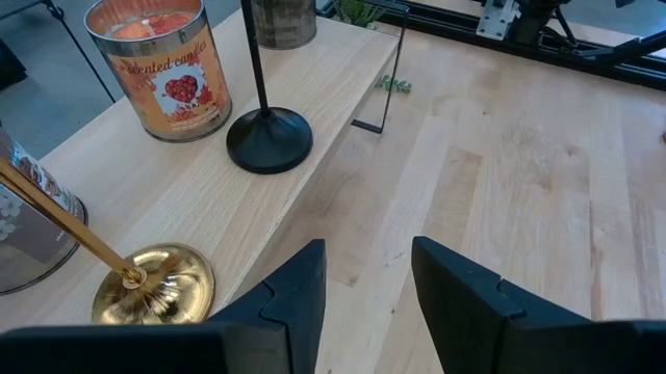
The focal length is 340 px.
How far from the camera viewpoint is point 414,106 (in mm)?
533

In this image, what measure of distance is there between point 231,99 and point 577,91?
580 mm

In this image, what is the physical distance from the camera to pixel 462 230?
1.321 ft

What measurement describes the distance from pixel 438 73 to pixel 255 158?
450 mm

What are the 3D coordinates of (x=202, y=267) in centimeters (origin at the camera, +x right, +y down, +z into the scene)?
(-7.9, 4.5, 19.9)

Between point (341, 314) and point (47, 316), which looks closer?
point (47, 316)

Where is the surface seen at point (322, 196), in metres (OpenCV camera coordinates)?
(-0.017, 0.007, 0.425)

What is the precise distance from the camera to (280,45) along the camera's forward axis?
1.144ft

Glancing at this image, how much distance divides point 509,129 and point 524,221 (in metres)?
0.167

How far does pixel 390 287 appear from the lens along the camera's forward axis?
14.14 inches

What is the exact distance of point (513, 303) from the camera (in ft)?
0.207

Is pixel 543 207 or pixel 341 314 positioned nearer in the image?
pixel 341 314

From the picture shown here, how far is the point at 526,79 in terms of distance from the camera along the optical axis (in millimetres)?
587

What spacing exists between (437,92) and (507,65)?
0.549 feet

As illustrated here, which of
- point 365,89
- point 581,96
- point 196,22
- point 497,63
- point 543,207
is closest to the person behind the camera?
point 196,22

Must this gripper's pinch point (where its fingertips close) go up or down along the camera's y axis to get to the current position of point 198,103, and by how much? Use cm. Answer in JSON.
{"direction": "up", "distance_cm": 8.5}

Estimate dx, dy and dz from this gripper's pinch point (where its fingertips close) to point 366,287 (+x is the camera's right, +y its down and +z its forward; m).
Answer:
(0.023, 0.083, 0.249)

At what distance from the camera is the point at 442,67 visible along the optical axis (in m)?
0.599

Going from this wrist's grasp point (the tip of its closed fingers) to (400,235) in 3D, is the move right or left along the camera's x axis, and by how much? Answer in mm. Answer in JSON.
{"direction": "right", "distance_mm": 66}

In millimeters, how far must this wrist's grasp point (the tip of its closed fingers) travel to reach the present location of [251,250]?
128

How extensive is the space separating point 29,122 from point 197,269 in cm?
216.9

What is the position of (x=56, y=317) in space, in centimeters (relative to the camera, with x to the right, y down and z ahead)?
(-15.9, 7.2, 19.0)

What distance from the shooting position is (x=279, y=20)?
328mm

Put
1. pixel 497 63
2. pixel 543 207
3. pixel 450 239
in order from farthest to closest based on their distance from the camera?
1. pixel 497 63
2. pixel 543 207
3. pixel 450 239

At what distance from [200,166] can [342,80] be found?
15.8cm

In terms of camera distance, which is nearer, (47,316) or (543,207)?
(47,316)

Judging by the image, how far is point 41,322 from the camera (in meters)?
0.188
